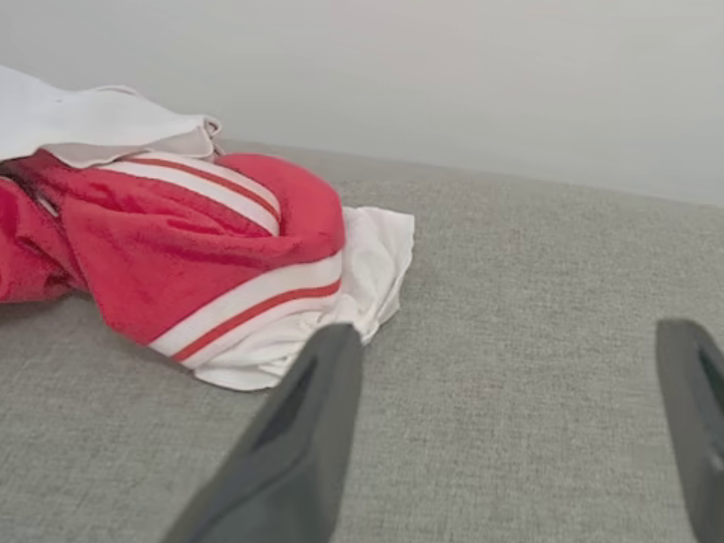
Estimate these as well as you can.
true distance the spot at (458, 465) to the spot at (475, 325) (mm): 72
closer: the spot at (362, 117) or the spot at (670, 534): spot at (670, 534)
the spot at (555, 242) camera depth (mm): 361
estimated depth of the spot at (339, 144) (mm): 638
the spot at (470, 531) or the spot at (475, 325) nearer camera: spot at (470, 531)
